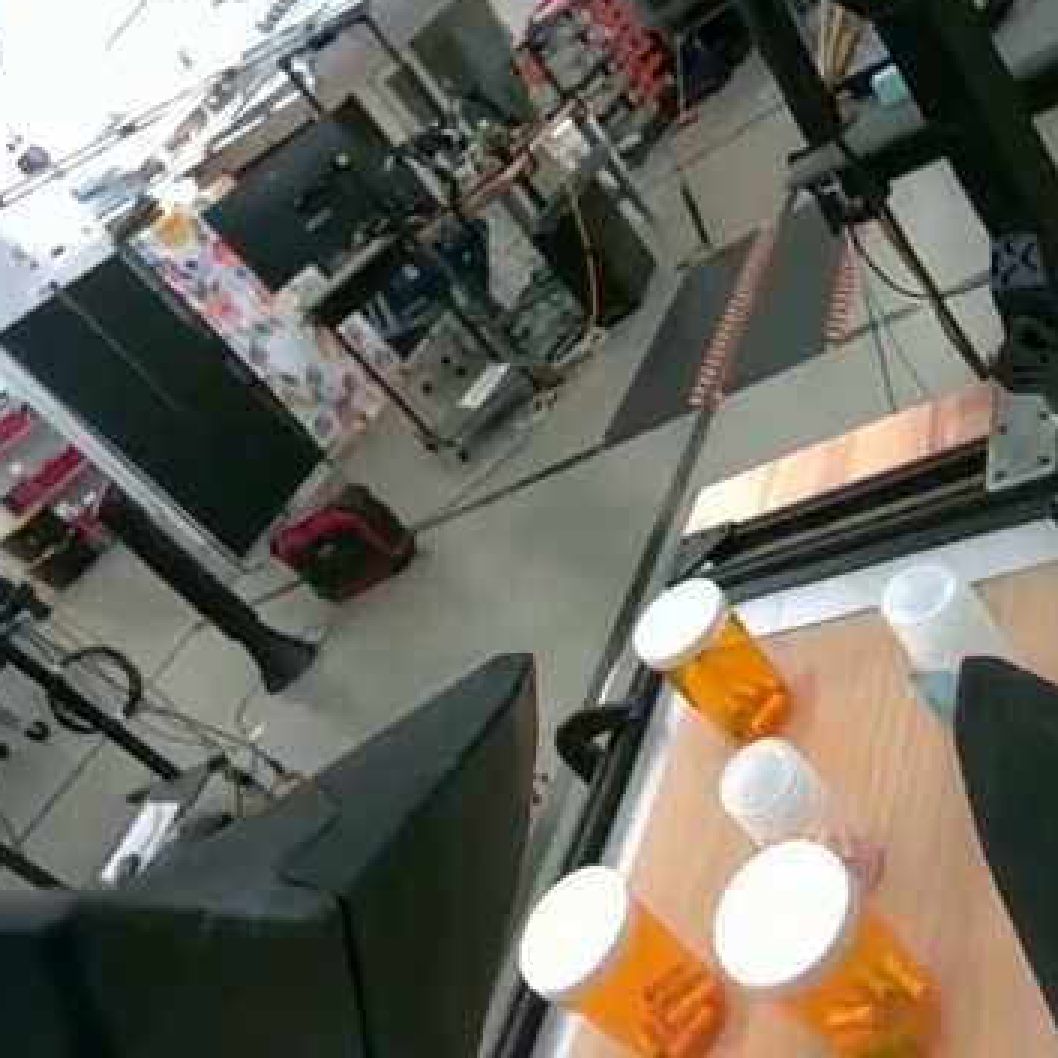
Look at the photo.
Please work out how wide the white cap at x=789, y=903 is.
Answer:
~4.5 cm.
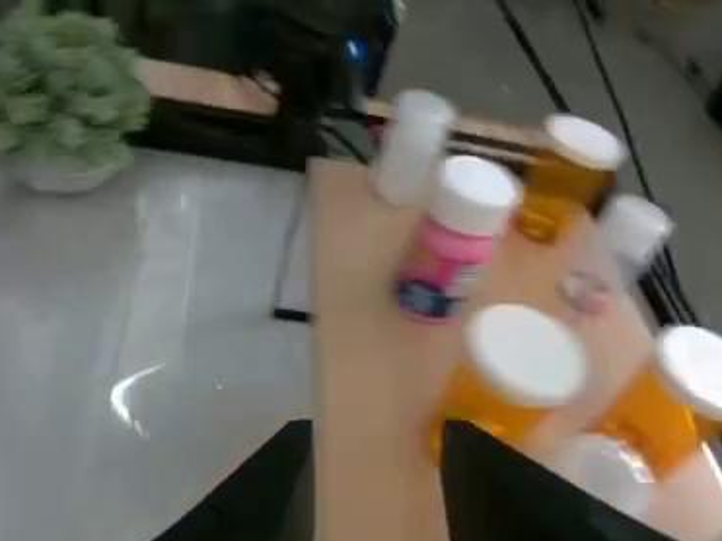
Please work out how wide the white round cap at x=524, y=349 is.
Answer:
~4.5 cm.
